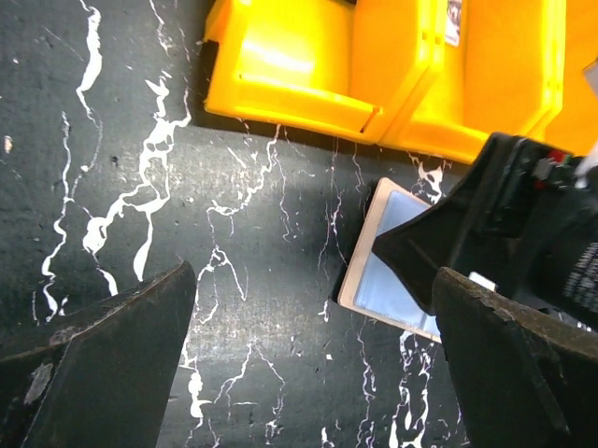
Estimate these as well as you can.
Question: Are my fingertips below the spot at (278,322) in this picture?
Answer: no

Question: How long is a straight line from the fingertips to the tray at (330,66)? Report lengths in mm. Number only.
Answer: 203

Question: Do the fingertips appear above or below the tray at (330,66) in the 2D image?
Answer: below

